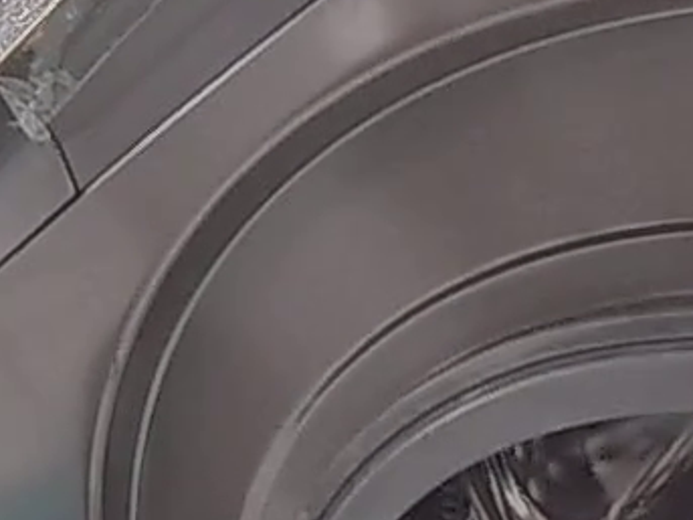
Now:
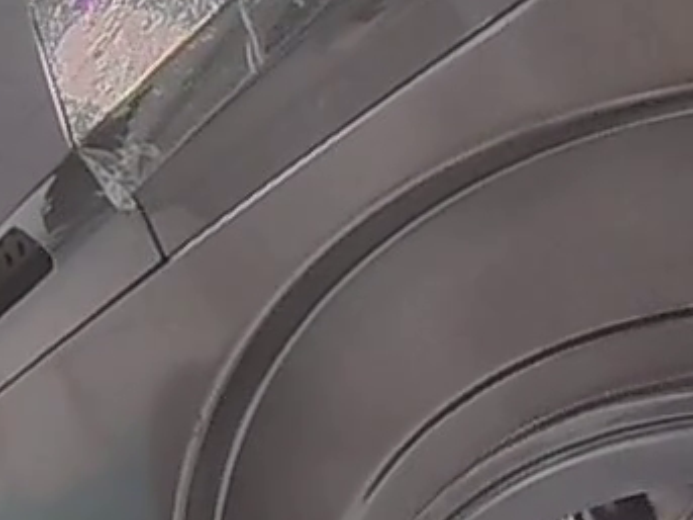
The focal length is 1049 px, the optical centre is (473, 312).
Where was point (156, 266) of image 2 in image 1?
[71, 198]
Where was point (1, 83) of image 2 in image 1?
out of view
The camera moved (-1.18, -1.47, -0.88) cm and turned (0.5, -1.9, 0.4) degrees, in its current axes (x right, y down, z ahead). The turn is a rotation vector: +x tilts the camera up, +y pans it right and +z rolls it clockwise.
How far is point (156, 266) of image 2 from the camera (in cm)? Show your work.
Match in image 1: (71, 198)
Lens distortion: too large to triangulate
Depth ≈ 29.5 cm
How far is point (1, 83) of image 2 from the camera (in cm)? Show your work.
Match in image 1: out of view, so can't triangulate
Depth ≈ 29.8 cm
